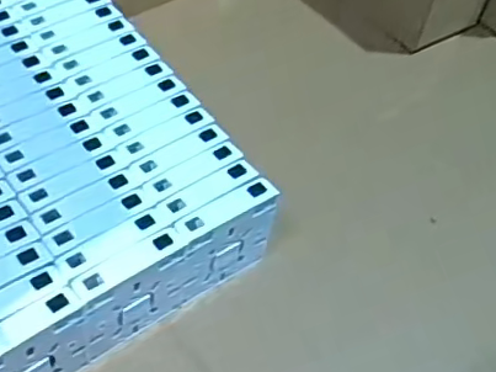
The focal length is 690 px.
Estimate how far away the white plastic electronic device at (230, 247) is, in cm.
53.8
